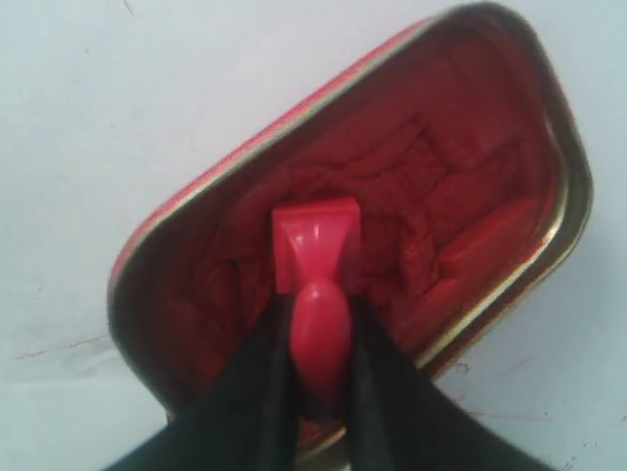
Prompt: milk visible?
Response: no

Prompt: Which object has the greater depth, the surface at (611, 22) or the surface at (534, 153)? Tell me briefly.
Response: The farther one is the surface at (611, 22).

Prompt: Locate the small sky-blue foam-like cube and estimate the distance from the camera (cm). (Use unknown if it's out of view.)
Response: unknown

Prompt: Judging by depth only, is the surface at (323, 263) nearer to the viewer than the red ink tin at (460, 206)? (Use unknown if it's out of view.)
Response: yes

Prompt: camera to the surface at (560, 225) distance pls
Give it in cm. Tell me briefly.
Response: It's roughly 13.6cm from the lens.

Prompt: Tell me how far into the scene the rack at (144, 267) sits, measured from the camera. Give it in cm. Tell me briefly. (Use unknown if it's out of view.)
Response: unknown

